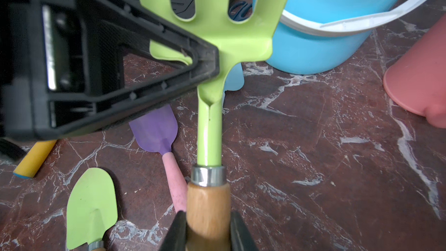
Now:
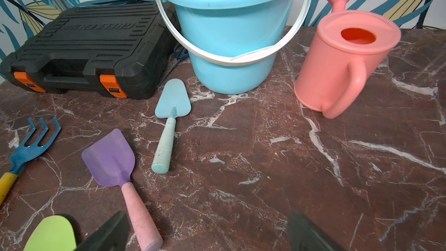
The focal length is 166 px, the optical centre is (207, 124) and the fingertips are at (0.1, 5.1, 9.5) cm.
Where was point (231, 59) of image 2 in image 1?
[322, 25]
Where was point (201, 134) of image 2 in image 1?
[253, 115]
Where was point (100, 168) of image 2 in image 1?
[142, 131]
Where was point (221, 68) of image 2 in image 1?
[297, 37]
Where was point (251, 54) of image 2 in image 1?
[352, 22]
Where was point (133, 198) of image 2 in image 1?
[174, 171]
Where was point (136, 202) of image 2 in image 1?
[177, 176]
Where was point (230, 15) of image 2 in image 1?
out of view
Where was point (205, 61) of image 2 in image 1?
[280, 24]
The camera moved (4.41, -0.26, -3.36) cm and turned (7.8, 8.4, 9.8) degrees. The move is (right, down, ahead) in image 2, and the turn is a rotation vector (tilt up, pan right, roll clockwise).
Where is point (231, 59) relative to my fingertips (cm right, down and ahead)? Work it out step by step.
In image 1: (322, 25)
Lens distortion: small
With the camera's turn undone = (322, 25) rotated by (-7.8, -8.4, -9.8) degrees = (269, 46)
Parallax in x = 269 − 231 = 38 px
Pixels from centre = 269 − 207 = 62 px
Depth = (focal length × move right − pixels from centre × move ahead) / parallax = (166 × 4.41 − 62 × (-3.36)) / 38 = (732.06 − (-208.32)) / 38 = 940.38 / 38 = 24.7 cm
Right of the camera ≈ 3.6 cm
Down from the camera ≈ -9.0 cm
Offset = (right, down, depth) − fingertips = (3.6, -9.0, 24.7) − (0.1, 5.1, 9.5) = (3.5, -14.1, 15.2) cm
Is that point where the fingertips would close? no
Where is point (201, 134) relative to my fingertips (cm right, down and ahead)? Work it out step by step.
In image 1: (253, 115)
Lens distortion: small
With the camera's turn undone = (253, 115) rotated by (-7.8, -8.4, -9.8) degrees = (227, 132)
Parallax in x = 227 − 201 = 26 px
Pixels from centre = 227 − 207 = 20 px
Depth = (focal length × move right − pixels from centre × move ahead) / parallax = (166 × 4.41 − 20 × (-3.36)) / 26 = (732.06 − (-67.2)) / 26 = 799.26 / 26 = 30.7 cm
Right of the camera ≈ -1.0 cm
Down from the camera ≈ 1.7 cm
Offset = (right, down, depth) − fingertips = (-1.0, 1.7, 30.7) − (0.1, 5.1, 9.5) = (-1.1, -3.4, 21.2) cm
Is that point where the fingertips would close? no
